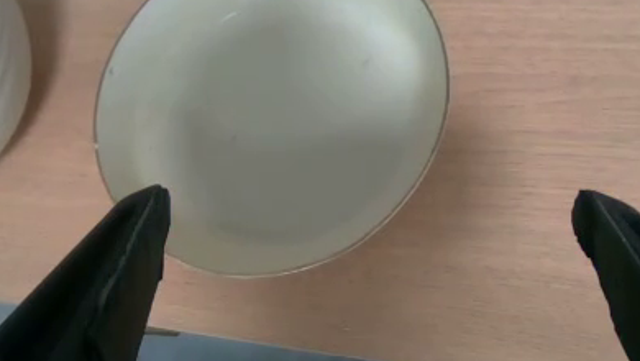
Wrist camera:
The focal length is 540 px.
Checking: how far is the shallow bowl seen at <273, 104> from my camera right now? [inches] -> About 9.7 inches
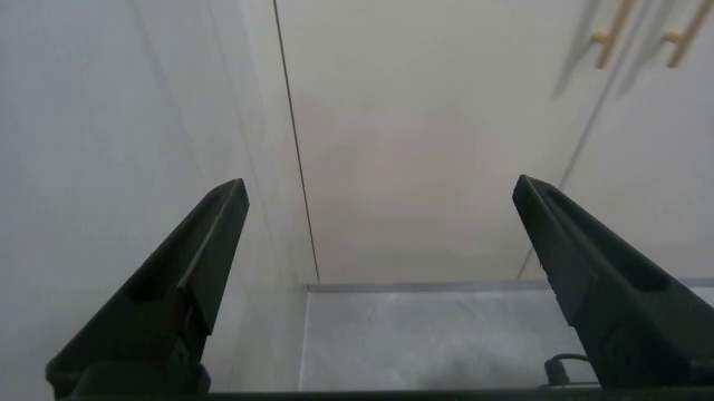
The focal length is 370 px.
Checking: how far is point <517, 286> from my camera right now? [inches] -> About 30.7 inches
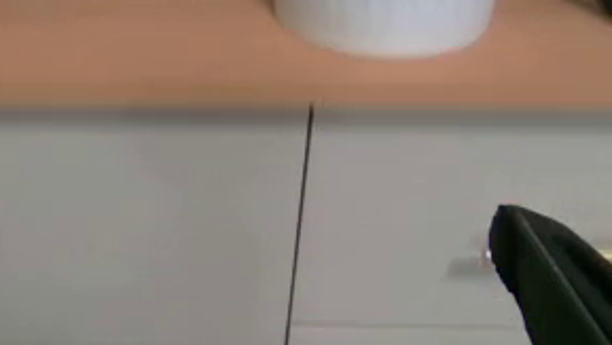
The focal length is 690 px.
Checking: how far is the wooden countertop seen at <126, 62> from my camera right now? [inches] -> About 16.2 inches
